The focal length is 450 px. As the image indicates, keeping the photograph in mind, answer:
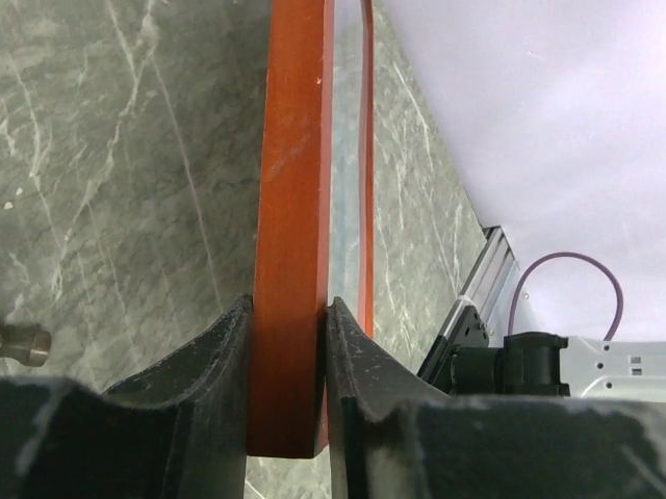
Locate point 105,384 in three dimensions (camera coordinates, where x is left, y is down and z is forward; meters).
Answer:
(0.144, 0.085, 0.276)

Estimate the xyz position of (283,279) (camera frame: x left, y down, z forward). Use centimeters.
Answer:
(1.5, 0.9, 13.1)

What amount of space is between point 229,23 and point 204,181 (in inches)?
6.10

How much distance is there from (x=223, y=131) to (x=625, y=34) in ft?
1.594

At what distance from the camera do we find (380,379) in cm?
8.1

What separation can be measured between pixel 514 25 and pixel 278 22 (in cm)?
53.8

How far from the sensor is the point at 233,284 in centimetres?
35.8

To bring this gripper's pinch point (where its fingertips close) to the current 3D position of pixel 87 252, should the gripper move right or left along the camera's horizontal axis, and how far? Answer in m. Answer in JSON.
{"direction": "left", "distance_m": 0.144}

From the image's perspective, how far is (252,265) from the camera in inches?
14.77

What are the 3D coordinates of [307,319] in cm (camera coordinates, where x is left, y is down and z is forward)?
(0.7, 2.0, 12.7)

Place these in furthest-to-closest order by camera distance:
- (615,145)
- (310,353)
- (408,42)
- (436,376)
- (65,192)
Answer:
(408,42) → (615,145) → (436,376) → (65,192) → (310,353)

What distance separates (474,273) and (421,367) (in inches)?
7.57

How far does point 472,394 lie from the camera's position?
52.3 cm

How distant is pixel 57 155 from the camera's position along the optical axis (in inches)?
10.84

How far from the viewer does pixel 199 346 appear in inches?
3.79

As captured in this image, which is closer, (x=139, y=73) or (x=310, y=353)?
(x=310, y=353)

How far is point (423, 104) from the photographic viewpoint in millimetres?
639

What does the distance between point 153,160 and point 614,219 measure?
2.085 feet

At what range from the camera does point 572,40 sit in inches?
22.19

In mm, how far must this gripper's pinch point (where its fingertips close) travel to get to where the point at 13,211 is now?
207

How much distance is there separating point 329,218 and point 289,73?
5.2 centimetres

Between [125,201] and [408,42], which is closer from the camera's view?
[125,201]

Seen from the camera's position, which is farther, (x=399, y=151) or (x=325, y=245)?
(x=399, y=151)

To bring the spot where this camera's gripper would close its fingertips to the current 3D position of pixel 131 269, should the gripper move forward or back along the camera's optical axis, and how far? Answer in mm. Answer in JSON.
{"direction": "forward", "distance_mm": 151}

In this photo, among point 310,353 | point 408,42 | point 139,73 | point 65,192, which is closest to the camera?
point 310,353

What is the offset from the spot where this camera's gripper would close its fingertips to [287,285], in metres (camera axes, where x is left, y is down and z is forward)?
(0.000, -0.008, -0.018)

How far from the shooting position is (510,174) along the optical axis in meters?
0.703
